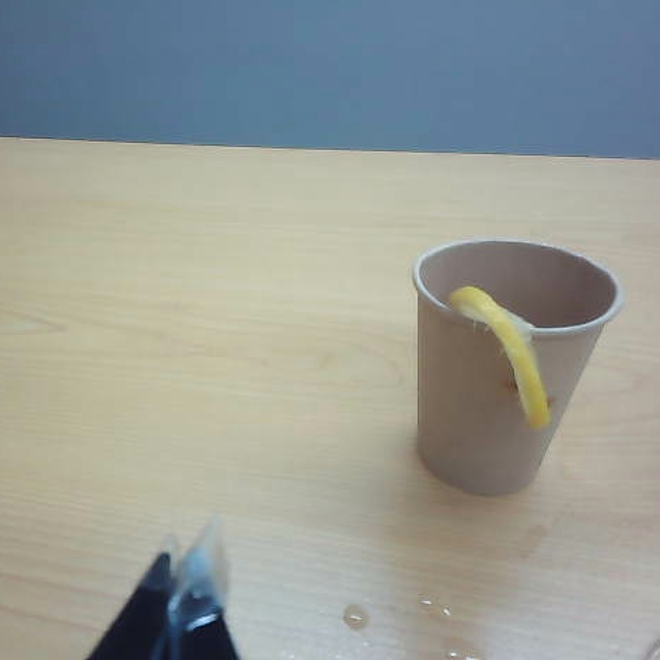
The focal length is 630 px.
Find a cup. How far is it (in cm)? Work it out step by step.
Location: (477, 443)
Edge pixels: (517, 241), (517, 489)
Size in pixels = 489 - 241 = 248 px
Physical size ≈ 10.7 cm
Distance from the camera = focal length * physical size / size in pixels = 630 * 10.7 / 248 = 27.2 cm
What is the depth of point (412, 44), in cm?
139.9
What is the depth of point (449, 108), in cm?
144.0
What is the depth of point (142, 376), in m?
0.362
